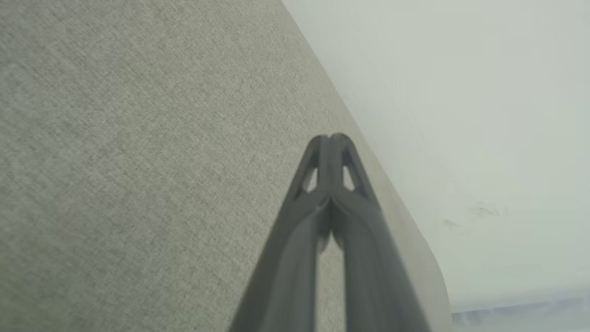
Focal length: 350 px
What's the depth to the spot at pixel column 82, row 179 in centimeters? Use a full sentence. The spot at pixel column 82, row 179 appears at a camera distance of 16.4 cm.
The spot at pixel column 320, row 74: how much farther than the spot at pixel column 11, row 234 in centimeters? Use a full sentence. The distance from the camera to the spot at pixel column 320, row 74 exceeds that to the spot at pixel column 11, row 234 by 27.5 cm.
Find the distance between the spot at pixel column 108, row 17 and the camera. Use centimeters. Use a full sentence. The distance between the lens and the spot at pixel column 108, row 17 is 19.0 cm.
Is distance camera to the spot at pixel column 479, row 234 smaller than 60 cm? Reply YES or NO. NO
What distance is there between the spot at pixel column 320, row 74 and the spot at pixel column 108, row 17 in centimeters? Use a full sentence. Measured point to point, the spot at pixel column 320, row 74 and the spot at pixel column 108, row 17 are 26.3 cm apart.
Is the spot at pixel column 531, row 11 or is the spot at pixel column 285, row 167 the farther one from the camera? Use a full sentence. Depth comparison of the spot at pixel column 531, row 11 and the spot at pixel column 285, row 167: the farther is the spot at pixel column 531, row 11.
Estimate the distance that separates the spot at pixel column 285, row 167 and the spot at pixel column 479, row 234. Use centimeters. Use a full sentence. The 3D distance between the spot at pixel column 285, row 167 and the spot at pixel column 479, row 234 comes to 82.2 cm.
